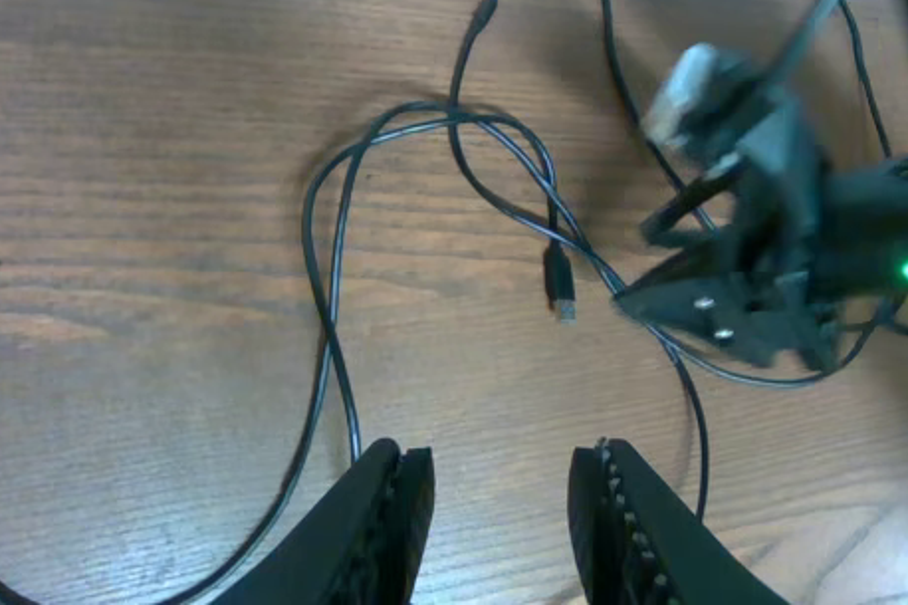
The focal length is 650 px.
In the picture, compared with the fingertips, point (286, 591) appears lower.
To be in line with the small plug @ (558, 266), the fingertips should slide 33 mm to the right.
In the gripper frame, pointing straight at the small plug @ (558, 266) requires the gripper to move down.
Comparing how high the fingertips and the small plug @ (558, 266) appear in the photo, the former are lower.
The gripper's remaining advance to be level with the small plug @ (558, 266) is 269 mm.
